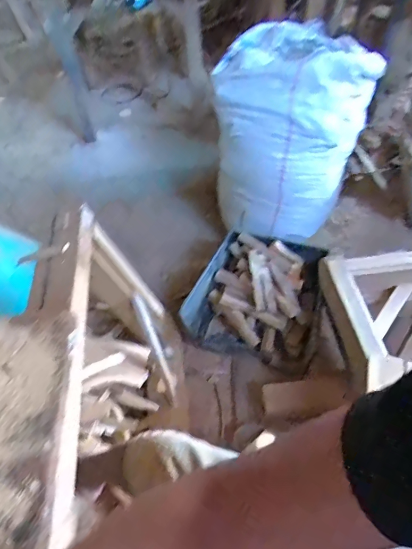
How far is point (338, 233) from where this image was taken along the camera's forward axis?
164.3 cm

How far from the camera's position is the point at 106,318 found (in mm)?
1455

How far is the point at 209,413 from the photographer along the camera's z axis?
1236 mm

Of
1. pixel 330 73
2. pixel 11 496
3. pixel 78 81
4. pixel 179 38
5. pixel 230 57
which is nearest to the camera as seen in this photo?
pixel 11 496

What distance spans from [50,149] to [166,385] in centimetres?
142.5

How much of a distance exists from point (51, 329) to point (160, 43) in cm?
214.1

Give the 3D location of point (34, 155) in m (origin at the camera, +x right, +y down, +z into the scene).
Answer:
(-0.847, -0.587, 2.082)

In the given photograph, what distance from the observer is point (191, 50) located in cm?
211.9

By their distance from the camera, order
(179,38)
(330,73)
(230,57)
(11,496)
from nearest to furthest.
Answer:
1. (11,496)
2. (330,73)
3. (230,57)
4. (179,38)

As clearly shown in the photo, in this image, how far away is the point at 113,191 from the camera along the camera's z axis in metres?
2.161

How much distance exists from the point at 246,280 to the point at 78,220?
25.32 inches

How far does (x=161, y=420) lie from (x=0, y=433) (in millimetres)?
822

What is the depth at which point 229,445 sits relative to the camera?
115.4cm

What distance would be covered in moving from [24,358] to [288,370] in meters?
1.012

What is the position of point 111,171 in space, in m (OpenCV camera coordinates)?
(-0.466, -0.505, 2.074)

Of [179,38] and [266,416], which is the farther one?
[179,38]

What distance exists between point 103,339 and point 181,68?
169.0 cm

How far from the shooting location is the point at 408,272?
1205mm

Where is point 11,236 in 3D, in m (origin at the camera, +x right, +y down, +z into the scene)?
(-0.611, -0.121, 1.336)

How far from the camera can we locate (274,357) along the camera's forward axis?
1.358 meters

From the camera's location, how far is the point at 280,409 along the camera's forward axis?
1.256m

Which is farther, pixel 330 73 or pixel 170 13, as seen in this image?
pixel 170 13

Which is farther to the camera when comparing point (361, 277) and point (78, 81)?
point (78, 81)
